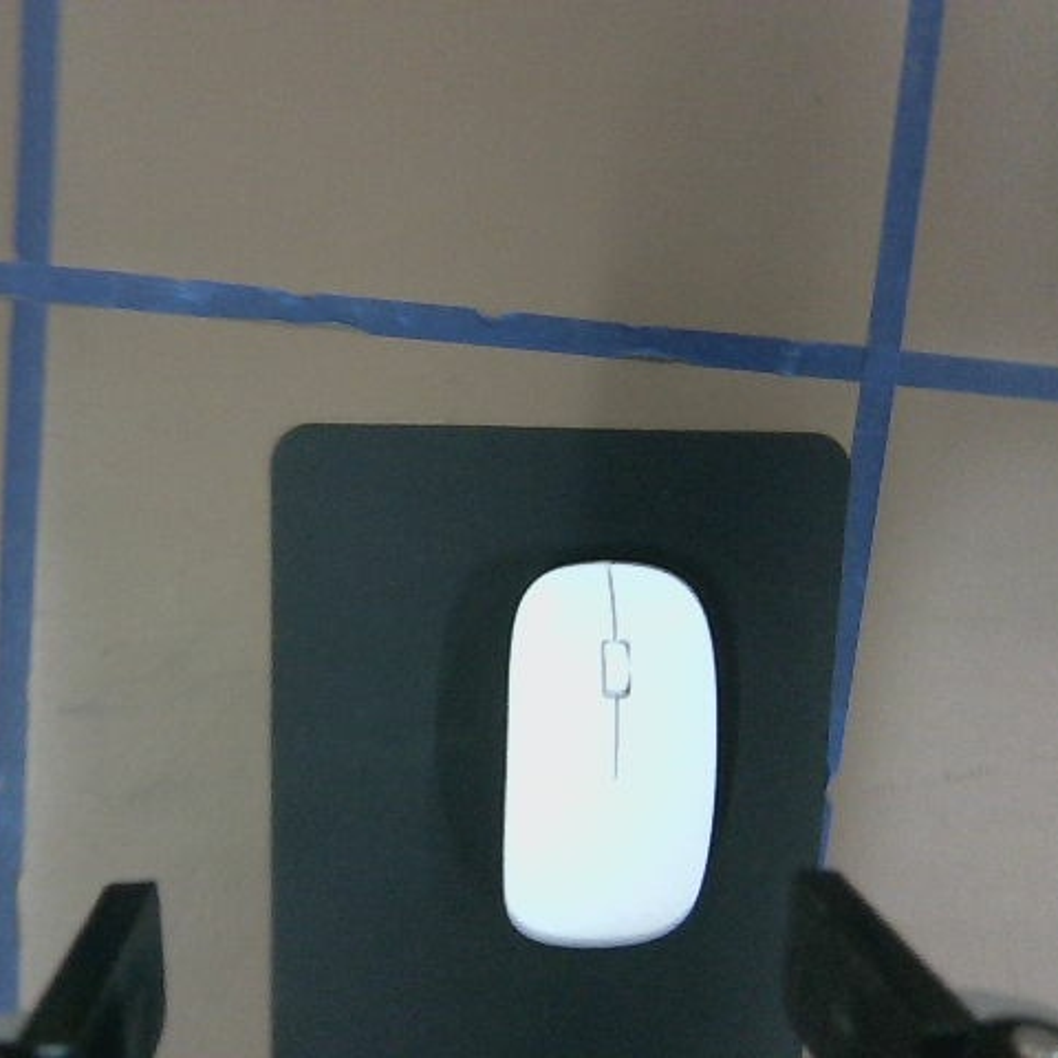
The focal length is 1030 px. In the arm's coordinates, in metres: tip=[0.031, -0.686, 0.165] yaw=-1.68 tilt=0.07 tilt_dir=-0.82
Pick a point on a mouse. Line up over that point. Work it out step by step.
Mouse: at (613, 688)
Spot straight below the gripper: (407, 680)
Offset right in the picture ≈ 0.057 m
Offset up in the picture ≈ 0.003 m
Picture right, in the arm's axes = (cos(yaw), sin(yaw)) = (cos(-1.68), sin(-1.68)) = (-0.109, -0.994)
Picture up, in the arm's axes = (-sin(yaw), cos(yaw)) = (0.994, -0.109)
Move = offset right * picture right + offset up * picture up = 0.057 * (-0.109, -0.994) + 0.003 * (0.994, -0.109) = (-0.003, -0.057) m
New position = tip + move = (0.031, -0.686) + (-0.003, -0.057) = (0.028, -0.743) m
Distance to move = sqrt((-0.003)^2 + (-0.057)^2) = 0.057 m
Lined up before the move (within 0.02 m)? 0.057 >= 0.02, so no
